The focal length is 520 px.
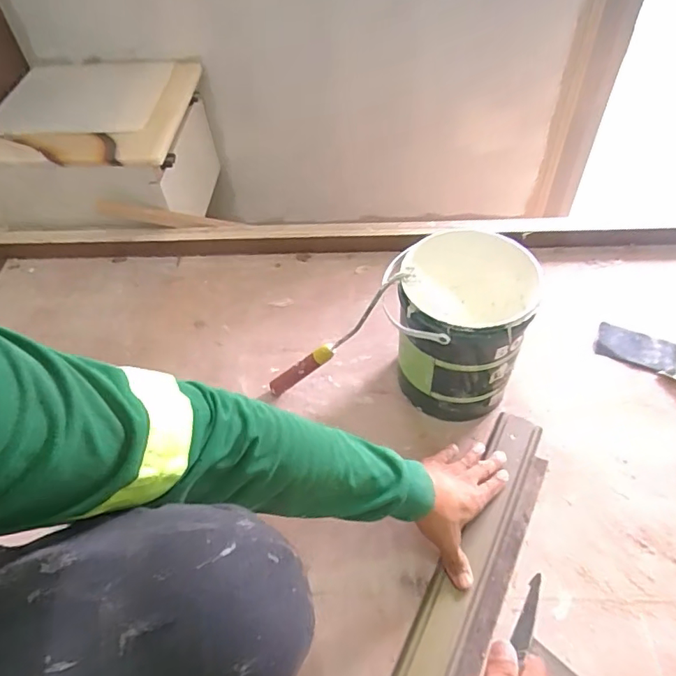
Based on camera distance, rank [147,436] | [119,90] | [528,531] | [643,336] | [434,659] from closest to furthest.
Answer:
[147,436] < [434,659] < [528,531] < [643,336] < [119,90]

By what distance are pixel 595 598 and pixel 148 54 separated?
126.2 centimetres

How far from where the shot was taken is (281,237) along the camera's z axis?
0.96 m

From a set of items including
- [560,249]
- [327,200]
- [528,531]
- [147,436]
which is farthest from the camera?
[327,200]

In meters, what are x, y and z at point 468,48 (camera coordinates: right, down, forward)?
(0.252, -0.556, 1.001)

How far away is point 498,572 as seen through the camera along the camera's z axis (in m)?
0.61

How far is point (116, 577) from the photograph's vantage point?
0.864ft

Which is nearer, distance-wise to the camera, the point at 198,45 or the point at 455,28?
the point at 455,28

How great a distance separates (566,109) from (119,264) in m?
0.97

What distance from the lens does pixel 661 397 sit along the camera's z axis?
73.3 cm

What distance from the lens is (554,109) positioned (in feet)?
3.59

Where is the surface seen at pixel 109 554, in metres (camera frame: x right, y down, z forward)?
(-0.121, 0.115, 0.276)

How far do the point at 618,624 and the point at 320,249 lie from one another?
27.80 inches

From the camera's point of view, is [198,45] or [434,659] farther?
[198,45]

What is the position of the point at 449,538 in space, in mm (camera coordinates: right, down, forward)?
(121, 217, 565)

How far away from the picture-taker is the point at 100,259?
100.5cm

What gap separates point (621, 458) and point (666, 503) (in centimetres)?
7.0

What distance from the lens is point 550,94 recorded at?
3.533 feet

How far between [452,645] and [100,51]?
4.313 ft

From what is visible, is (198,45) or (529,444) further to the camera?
(198,45)

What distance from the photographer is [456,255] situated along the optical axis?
25.63 inches

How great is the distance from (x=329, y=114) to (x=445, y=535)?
950mm

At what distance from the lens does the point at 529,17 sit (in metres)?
0.96
